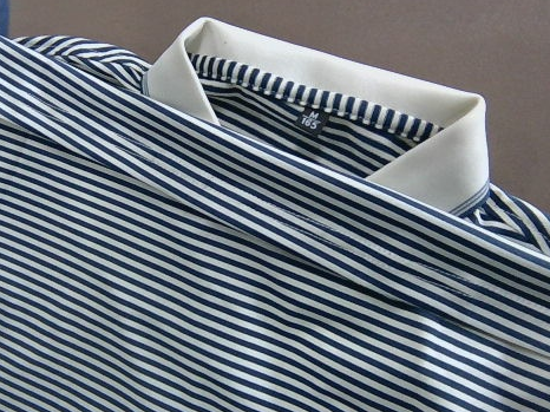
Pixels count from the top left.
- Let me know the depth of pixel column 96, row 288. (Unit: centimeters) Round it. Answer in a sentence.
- The z-distance from the camera to pixel column 96, row 288 is 28 cm.
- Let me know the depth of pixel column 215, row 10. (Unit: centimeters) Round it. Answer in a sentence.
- The z-distance from the camera to pixel column 215, row 10 is 31 cm.
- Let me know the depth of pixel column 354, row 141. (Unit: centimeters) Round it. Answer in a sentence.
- The z-distance from the camera to pixel column 354, row 141 is 28 cm.
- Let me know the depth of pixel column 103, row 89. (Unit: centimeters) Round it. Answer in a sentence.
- The z-distance from the camera to pixel column 103, row 89 is 29 cm.
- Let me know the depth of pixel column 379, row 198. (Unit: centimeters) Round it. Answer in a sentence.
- The z-distance from the camera to pixel column 379, row 198 is 26 cm.
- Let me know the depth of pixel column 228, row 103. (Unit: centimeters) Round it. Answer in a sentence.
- The z-distance from the camera to pixel column 228, row 103 is 29 cm.
